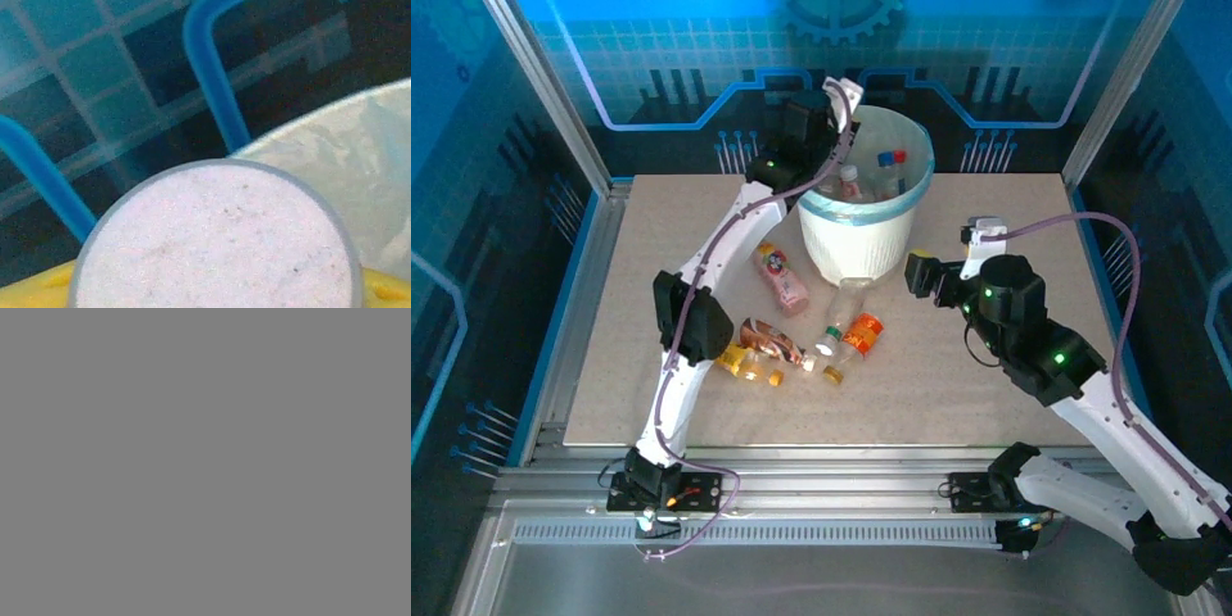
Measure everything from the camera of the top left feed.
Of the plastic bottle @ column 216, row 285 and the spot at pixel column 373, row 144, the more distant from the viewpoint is the spot at pixel column 373, row 144.
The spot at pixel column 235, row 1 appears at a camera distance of 278 millimeters.
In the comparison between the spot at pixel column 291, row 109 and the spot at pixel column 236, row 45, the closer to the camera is the spot at pixel column 236, row 45.
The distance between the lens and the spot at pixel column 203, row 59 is 292 millimeters.
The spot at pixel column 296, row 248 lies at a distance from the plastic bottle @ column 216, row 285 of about 11 millimeters.
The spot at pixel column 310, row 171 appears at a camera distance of 165 millimeters.
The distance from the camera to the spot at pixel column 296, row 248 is 65 millimeters.
